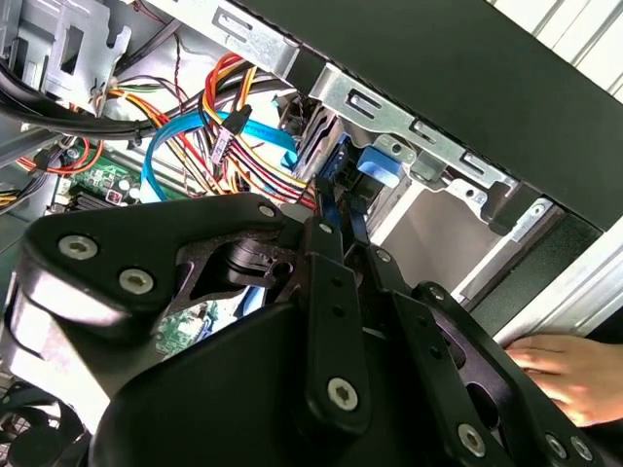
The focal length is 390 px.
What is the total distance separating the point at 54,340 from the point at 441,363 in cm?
7.5

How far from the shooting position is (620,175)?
13.4cm

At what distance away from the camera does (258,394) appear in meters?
0.07

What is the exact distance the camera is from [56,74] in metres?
0.23

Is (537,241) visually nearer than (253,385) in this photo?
No

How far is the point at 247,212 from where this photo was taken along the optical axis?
105 mm

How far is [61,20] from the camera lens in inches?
8.34

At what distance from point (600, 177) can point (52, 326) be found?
0.546 ft

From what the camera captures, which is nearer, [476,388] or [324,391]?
[324,391]

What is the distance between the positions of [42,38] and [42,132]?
0.07m

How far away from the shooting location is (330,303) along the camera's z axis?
3.28 inches

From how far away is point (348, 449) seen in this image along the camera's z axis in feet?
0.20

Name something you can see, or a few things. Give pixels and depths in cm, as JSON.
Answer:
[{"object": "case", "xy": [389, 108], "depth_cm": 12.8}]

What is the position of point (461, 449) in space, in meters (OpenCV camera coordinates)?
(0.025, 0.036, 0.063)

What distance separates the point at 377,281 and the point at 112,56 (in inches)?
8.20

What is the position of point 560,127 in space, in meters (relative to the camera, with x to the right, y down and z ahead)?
(0.083, -0.035, 0.127)

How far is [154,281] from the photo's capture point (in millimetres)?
71

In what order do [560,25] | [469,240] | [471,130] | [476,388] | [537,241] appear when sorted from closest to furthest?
[476,388]
[471,130]
[537,241]
[469,240]
[560,25]
